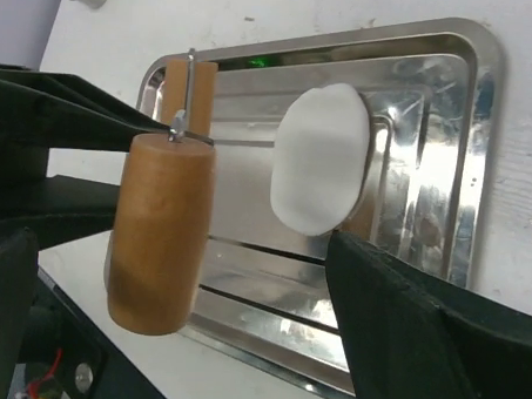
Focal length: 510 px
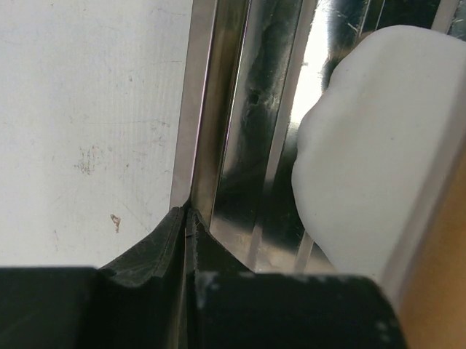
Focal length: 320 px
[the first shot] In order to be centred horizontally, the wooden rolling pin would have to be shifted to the right.
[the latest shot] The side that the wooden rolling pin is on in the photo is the right.
